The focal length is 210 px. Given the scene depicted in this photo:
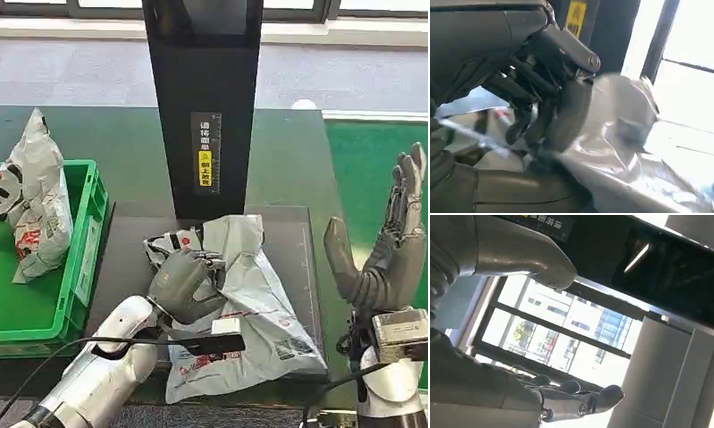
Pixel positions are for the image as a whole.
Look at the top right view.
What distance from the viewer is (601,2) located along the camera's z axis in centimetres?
22.6

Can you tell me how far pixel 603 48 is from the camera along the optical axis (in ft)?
0.77

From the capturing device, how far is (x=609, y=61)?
23.6 centimetres

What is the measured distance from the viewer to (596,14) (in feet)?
0.75

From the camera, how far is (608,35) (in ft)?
0.76

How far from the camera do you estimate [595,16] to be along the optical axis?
0.754 ft

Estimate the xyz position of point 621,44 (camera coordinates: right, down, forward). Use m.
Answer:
(0.056, -0.070, 0.230)

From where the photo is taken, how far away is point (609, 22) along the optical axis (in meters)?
0.23

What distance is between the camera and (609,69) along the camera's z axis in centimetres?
23.9

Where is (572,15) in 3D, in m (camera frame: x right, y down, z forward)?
(0.000, -0.104, 0.236)

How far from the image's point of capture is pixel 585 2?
0.754 ft
